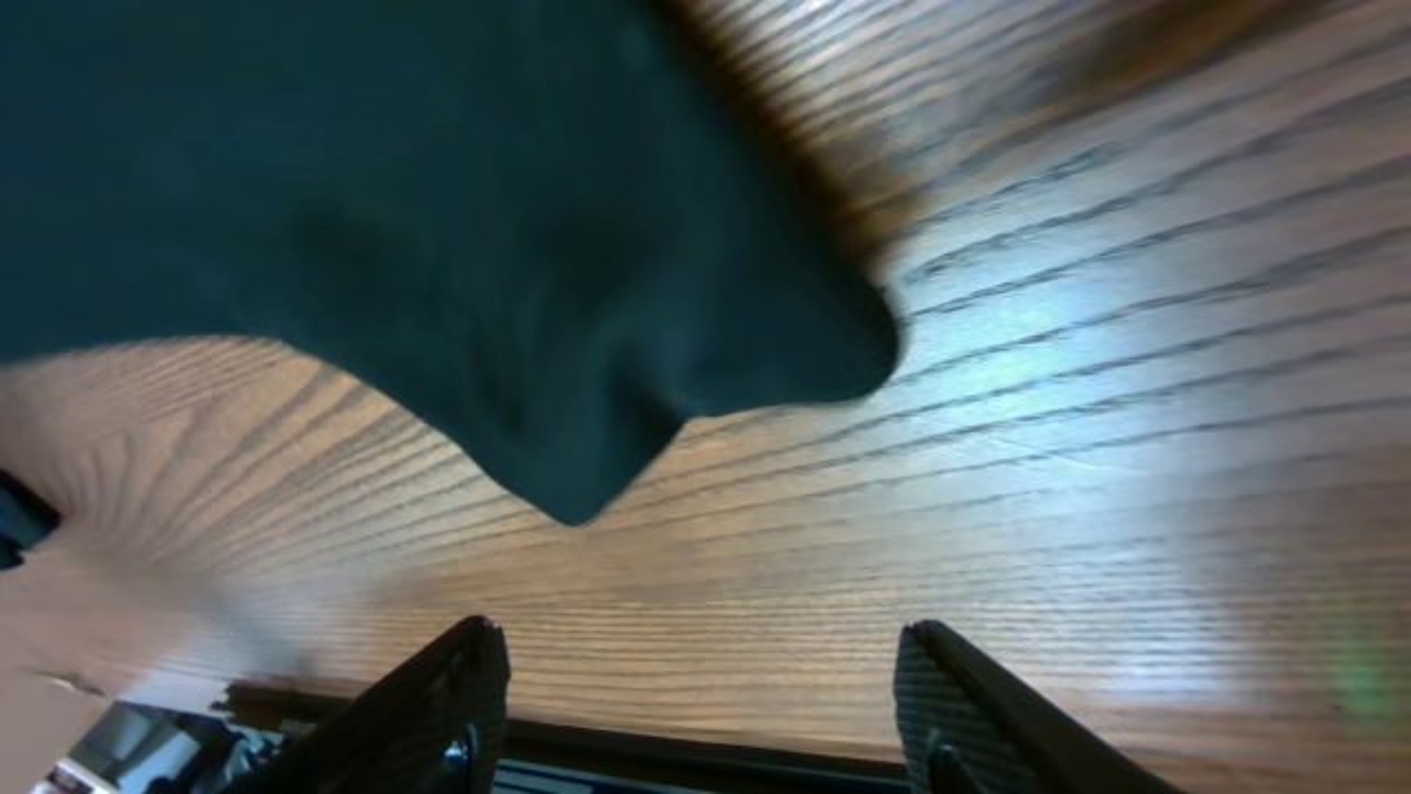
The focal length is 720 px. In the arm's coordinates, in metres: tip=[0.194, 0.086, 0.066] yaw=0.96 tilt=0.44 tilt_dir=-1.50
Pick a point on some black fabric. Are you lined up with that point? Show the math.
Black fabric: pixel (453, 190)
Where the gripper would land: (824, 345)
Gap right in the image ≈ -0.087 m
Gap up in the image ≈ 0.020 m
Image right, in the arm's axes = (cos(yaw), sin(yaw)) = (cos(0.96), sin(0.96)) = (0.574, 0.819)
Image up, in the arm's axes = (-sin(yaw), cos(yaw)) = (-0.819, 0.574)
Move = gap right × image right + gap up × image up = -0.087 × (0.574, 0.819) + 0.020 × (-0.819, 0.574) = (-0.066, -0.060) m
Target = tip + move = (0.194, 0.086) + (-0.066, -0.060) = (0.128, 0.026) m
Length of the move = √((-0.066)² + (-0.060)²) = 0.089 m
Lined up (within 0.02 m)? 0.089 ≥ 0.02, so no
